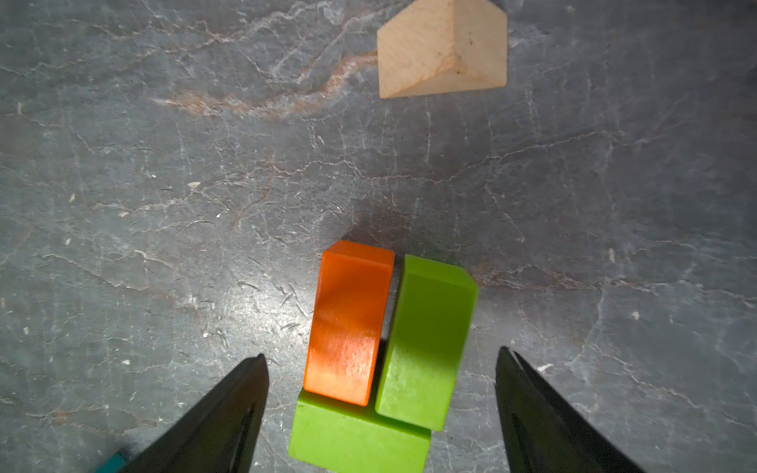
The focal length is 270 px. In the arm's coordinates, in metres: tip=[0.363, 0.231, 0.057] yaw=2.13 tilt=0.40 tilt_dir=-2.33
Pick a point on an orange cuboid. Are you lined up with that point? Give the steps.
Orange cuboid: pixel (347, 324)
Going straight down, the gripper lands at: (388, 372)
Error right in the image ~ -0.016 m
Error up in the image ~ 0.016 m
Image right, in the arm's axes = (cos(yaw), sin(yaw)) = (cos(2.13), sin(2.13)) = (-0.531, 0.848)
Image up, in the arm's axes = (-sin(yaw), cos(yaw)) = (-0.848, -0.531)
Move = error right * image right + error up * image up = -0.016 * (-0.531, 0.848) + 0.016 * (-0.848, -0.531) = (-0.005, -0.022) m
Goal = tip + move = (0.363, 0.231) + (-0.005, -0.022) = (0.358, 0.209) m
Length of the move = sqrt((-0.005)**2 + (-0.022)**2) = 0.023 m
Lined up (within 0.02 m)? 0.023 >= 0.02, so no
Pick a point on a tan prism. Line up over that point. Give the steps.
Tan prism: pixel (442, 50)
Going straight down, the gripper lands at: (388, 372)
Error right in the image ~ 0.019 m
Error up in the image ~ 0.113 m
Image right, in the arm's axes = (cos(yaw), sin(yaw)) = (cos(2.13), sin(2.13)) = (-0.531, 0.848)
Image up, in the arm's axes = (-sin(yaw), cos(yaw)) = (-0.848, -0.531)
Move = error right * image right + error up * image up = 0.019 * (-0.531, 0.848) + 0.113 * (-0.848, -0.531) = (-0.106, -0.044) m
Goal = tip + move = (0.363, 0.231) + (-0.106, -0.044) = (0.257, 0.187) m
Length of the move = sqrt((-0.106)**2 + (-0.044)**2) = 0.115 m
Already lined up (within 0.02 m)? 0.115 >= 0.02, so no
